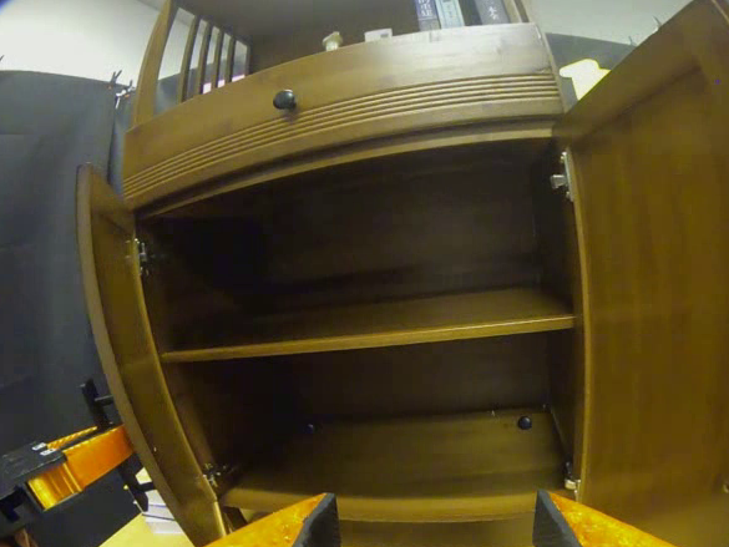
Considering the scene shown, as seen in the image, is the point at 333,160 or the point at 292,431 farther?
the point at 292,431

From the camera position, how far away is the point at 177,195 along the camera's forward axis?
40.7 cm

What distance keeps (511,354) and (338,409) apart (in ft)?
1.068

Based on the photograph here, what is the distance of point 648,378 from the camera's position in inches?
7.05

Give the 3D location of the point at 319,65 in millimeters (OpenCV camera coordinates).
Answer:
(-55, -240, 352)

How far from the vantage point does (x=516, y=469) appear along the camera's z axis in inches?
16.36

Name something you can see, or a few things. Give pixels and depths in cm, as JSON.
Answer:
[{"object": "wooden shoe cabinet", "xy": [344, 106], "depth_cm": 34.3}, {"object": "knob", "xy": [283, 100], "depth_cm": 35.2}]

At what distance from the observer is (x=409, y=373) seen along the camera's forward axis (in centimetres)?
64.1

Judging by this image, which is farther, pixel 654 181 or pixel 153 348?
pixel 153 348

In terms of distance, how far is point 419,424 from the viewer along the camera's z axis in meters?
0.604

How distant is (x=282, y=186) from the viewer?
433mm

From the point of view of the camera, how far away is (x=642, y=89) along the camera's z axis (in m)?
0.136

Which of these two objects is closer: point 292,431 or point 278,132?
point 278,132

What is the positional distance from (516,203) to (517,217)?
0.081 ft

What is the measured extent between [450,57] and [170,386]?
0.506 metres

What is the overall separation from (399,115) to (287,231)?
0.366 meters

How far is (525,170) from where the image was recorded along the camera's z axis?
553mm

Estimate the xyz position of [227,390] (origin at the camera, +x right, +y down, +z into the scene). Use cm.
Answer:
(-21.0, 18.7, 54.5)
